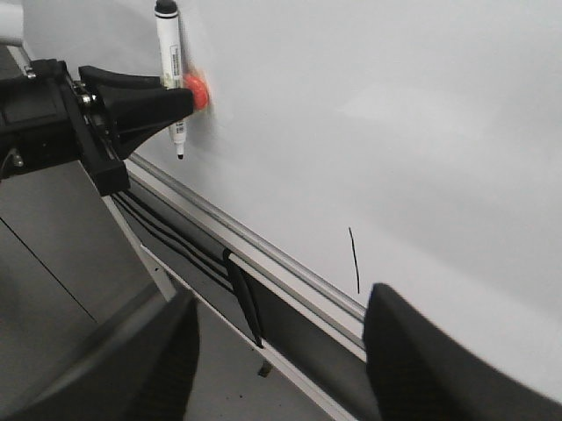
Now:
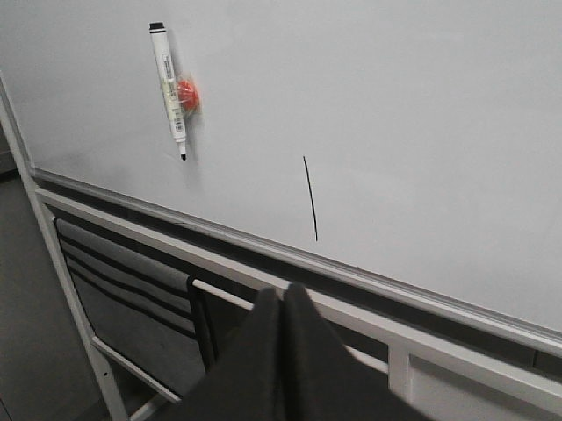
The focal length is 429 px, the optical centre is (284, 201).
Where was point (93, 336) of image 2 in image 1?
[141, 244]
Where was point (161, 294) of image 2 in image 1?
[198, 252]
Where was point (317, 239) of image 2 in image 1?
[359, 292]
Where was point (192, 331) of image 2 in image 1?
[230, 288]
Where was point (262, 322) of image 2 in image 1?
on the gripper
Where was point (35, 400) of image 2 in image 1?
[97, 287]
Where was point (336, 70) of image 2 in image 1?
[400, 168]
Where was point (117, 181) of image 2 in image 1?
[142, 150]
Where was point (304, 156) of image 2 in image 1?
[349, 227]
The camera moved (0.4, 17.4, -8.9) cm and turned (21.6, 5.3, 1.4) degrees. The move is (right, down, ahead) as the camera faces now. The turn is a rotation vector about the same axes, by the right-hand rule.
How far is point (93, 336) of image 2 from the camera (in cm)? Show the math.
In image 1: (141, 244)
Lens distortion: small
Corrected for the turn = (141, 244) rotated by (-21.6, -5.3, -1.4) degrees = (77, 433)
Parallax in y = 433 - 336 = 97 px
Pixels from centre = 433 - 201 = 232 px
Depth = (focal length × move down - pixels from centre × move ahead) / parallax = (429 × 17.4 - 232 × (-8.9)) / 97 = (7464.6 - (-2064.8)) / 97 = 9529.4 / 97 = 98.2 cm
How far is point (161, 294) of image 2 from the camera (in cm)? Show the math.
In image 1: (198, 252)
Lens distortion: small
Corrected for the turn = (198, 252) rotated by (-21.6, -5.3, -1.4) degrees = (145, 440)
Parallax in y = 440 - 294 = 146 px
Pixels from centre = 440 - 201 = 239 px
Depth = (focal length × move down - pixels from centre × move ahead) / parallax = (429 × 17.4 - 239 × (-8.9)) / 146 = (7464.6 - (-2127.1)) / 146 = 9591.7 / 146 = 65.7 cm
